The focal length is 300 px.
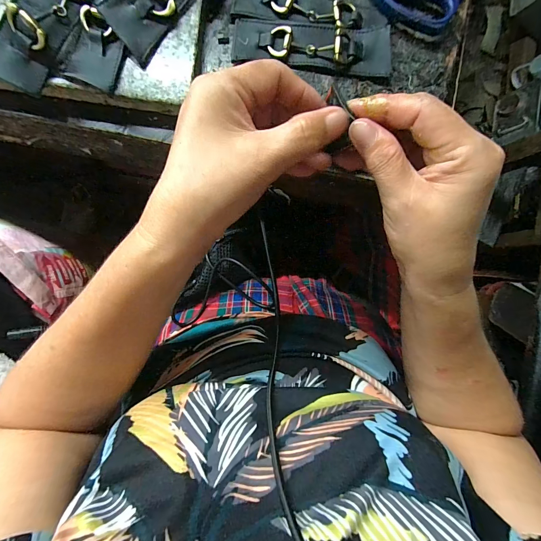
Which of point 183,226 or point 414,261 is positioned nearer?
point 183,226

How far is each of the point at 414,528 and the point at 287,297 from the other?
211 millimetres

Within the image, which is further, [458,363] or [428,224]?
[458,363]

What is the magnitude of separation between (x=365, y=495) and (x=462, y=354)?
12.6cm

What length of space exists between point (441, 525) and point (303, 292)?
213 mm

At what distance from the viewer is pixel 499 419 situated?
0.248 meters

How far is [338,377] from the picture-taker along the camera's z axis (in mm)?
260

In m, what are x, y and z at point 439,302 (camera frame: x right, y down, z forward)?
(0.112, 0.021, 0.195)

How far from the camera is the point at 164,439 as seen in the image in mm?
185

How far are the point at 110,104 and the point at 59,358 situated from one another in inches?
7.80

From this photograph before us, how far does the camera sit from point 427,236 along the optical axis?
0.171 m

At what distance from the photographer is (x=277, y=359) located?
0.840 feet

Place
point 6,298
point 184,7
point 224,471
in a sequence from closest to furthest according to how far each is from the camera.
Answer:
point 224,471 < point 184,7 < point 6,298

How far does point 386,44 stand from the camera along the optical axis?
0.805ft

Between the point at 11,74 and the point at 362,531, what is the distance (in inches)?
14.65

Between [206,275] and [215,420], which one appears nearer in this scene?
[215,420]

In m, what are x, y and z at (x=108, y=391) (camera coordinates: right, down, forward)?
(-0.122, 0.091, 0.224)

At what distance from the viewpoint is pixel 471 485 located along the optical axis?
20.7cm

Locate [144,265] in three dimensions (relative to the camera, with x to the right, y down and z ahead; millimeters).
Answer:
(-69, -3, 163)

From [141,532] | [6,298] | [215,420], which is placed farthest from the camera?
[6,298]

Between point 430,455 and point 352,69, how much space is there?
29.7 centimetres

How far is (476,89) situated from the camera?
109.3cm

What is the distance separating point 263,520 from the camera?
164 millimetres
